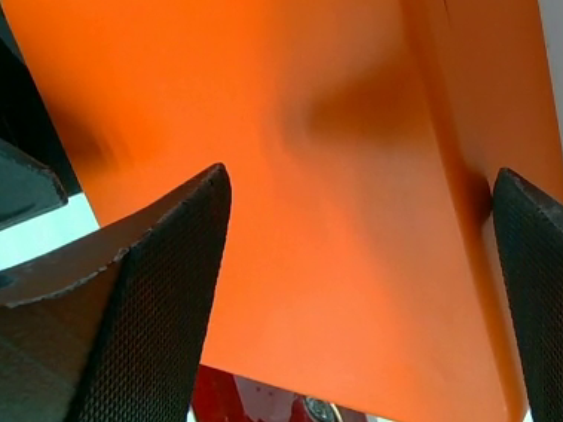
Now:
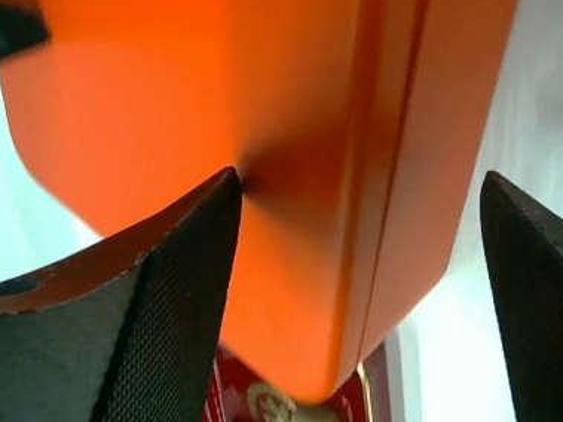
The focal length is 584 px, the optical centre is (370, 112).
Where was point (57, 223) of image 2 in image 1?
hidden
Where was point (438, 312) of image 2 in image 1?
hidden
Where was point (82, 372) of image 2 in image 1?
on the gripper
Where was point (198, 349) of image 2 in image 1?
on the gripper
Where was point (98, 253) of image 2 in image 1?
on the gripper
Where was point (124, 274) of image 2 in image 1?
on the gripper
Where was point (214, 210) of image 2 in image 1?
on the gripper
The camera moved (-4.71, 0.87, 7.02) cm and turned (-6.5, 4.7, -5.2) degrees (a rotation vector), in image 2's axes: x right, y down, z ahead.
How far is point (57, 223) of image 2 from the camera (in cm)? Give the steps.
Match in image 1: hidden, so can't triangulate
Depth by eye ~ 42.5 cm
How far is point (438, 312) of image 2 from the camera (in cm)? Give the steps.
Match in image 1: hidden, so can't triangulate
Depth by eye ~ 21.7 cm
